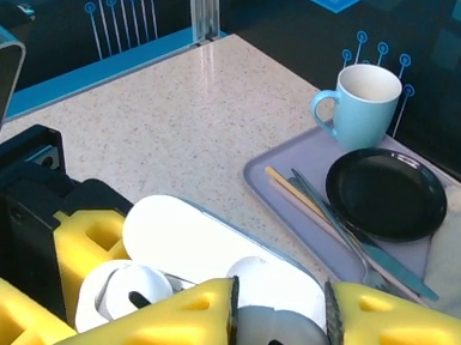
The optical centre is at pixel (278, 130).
Give three numbers, x, y, z, in cm: the position of the light-blue mug relative to the camera, with axes x right, y down, z forward.
Answer: 12.2, -5.4, 63.7
